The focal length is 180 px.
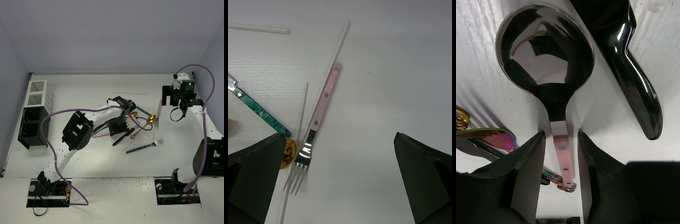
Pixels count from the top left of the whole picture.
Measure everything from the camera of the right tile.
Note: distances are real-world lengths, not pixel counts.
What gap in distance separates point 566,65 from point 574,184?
190 mm

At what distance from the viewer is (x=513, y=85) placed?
106 millimetres

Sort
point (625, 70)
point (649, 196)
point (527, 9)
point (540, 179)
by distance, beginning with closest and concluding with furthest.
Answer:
point (649, 196), point (527, 9), point (625, 70), point (540, 179)

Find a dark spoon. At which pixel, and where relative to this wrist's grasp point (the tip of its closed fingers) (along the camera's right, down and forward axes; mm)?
[546,56], offset (-4, -46, -62)

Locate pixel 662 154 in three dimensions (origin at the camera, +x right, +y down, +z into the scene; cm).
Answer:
(9.6, 4.3, 18.5)

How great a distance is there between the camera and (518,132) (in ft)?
0.468

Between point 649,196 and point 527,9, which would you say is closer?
point 649,196

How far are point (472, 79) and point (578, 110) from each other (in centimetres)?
6.7

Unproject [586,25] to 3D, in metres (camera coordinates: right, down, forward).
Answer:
(0.008, -0.038, 0.080)

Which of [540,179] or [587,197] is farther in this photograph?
[540,179]

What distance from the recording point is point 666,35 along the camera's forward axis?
8.6 centimetres

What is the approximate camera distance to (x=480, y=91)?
10.8cm

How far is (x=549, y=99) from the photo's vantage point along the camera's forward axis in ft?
0.356

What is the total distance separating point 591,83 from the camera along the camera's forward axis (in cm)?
10.7

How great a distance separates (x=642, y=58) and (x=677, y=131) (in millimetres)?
90

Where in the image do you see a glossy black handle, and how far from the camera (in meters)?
(637, 89), 0.109 meters

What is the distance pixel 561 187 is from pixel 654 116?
0.540ft

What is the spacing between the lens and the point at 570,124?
13.8 cm

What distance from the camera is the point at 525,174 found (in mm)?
85
